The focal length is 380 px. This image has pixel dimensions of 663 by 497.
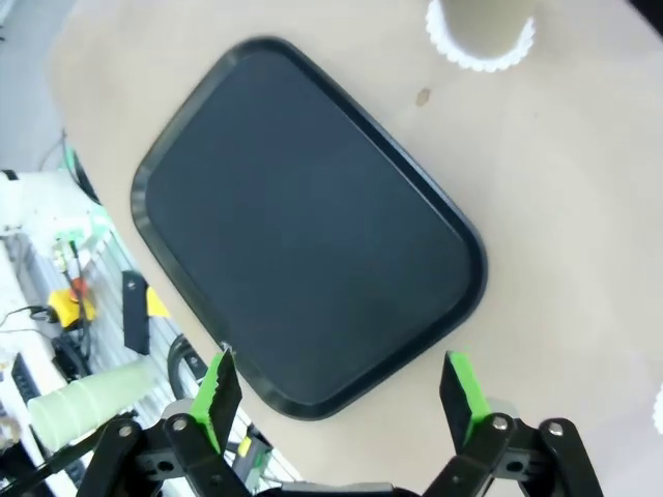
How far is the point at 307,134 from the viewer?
0.326 metres

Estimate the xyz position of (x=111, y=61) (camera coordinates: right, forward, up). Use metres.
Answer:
(-0.306, 0.403, 0.274)

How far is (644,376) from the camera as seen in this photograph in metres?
0.254

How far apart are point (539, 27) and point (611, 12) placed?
8.7 centimetres

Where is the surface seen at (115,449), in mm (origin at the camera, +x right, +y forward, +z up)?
(-57, 78, -50)

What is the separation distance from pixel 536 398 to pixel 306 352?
223 millimetres

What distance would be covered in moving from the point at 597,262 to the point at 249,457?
1.775 feet

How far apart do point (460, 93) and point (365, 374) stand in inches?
10.37

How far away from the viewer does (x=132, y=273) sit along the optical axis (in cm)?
59.9

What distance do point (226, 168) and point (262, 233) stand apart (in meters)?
0.077

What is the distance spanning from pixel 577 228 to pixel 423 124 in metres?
0.158

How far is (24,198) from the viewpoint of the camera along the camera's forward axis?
1.562 feet

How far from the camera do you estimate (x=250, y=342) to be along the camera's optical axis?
0.374 m

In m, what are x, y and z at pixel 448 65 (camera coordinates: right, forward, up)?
(0.099, 0.282, 0.166)

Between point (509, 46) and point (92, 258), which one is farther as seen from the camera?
point (92, 258)

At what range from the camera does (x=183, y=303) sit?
39.5 cm

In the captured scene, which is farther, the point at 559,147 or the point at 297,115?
the point at 297,115

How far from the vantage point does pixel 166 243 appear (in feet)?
1.290

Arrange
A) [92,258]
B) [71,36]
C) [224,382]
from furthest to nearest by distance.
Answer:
[92,258]
[71,36]
[224,382]

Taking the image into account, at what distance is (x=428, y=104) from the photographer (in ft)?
0.960

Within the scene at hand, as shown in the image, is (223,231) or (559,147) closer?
(559,147)

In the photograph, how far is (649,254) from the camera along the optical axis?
0.804ft

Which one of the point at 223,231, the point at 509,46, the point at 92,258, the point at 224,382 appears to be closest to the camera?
the point at 224,382
